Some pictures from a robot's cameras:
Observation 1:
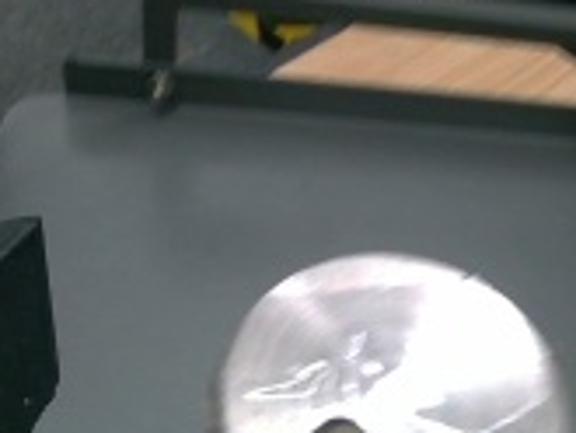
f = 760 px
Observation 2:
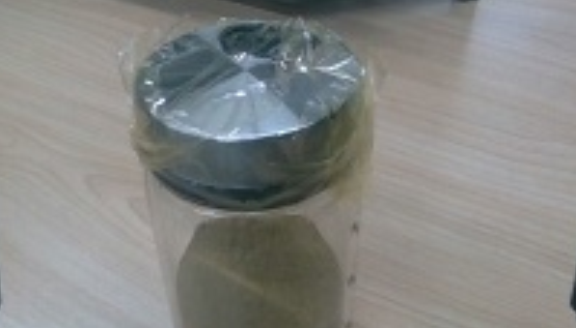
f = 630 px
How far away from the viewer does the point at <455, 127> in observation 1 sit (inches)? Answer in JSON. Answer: {"result_in": 14.3}
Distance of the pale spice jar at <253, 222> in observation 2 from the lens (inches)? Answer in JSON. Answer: {"result_in": 5.8}
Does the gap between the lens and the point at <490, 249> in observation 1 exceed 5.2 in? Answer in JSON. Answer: {"result": true}
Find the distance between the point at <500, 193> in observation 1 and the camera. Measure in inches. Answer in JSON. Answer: {"result_in": 13.4}
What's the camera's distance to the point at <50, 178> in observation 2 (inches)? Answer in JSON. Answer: {"result_in": 11.4}
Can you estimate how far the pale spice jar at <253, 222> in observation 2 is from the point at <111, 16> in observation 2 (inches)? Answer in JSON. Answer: {"result_in": 12.9}
